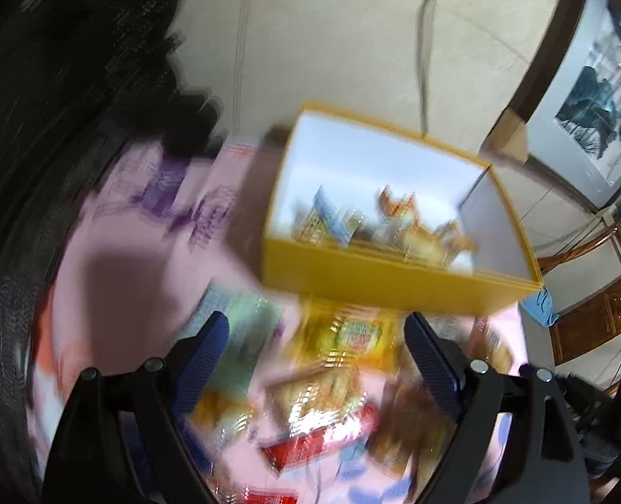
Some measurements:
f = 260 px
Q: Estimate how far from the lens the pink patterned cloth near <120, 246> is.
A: 27.0 cm, roughly.
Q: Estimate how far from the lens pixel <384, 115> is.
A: 38.1 cm, roughly.
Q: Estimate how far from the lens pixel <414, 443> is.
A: 19.0 cm, roughly.
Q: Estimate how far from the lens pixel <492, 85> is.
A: 28.5 cm, roughly.
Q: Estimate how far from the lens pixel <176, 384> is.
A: 6.5 cm, roughly.
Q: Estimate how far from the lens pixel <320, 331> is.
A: 23.7 cm, roughly.
